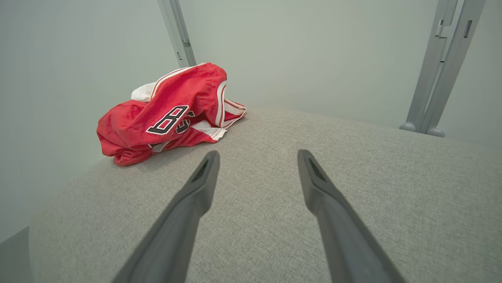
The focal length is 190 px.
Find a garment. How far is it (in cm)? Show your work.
Pixel: (183, 116)
Edge pixels: (97, 131), (225, 98)
Size in pixels = sqrt((225 - 97)^2 + (131 - 98)^2) = 132 px
True size: about 23.6 cm
Distance = focal length * true size / size in pixels = 190 * 23.6 / 132 = 34.0 cm
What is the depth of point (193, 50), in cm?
98.5
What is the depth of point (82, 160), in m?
0.715
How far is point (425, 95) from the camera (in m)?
0.489
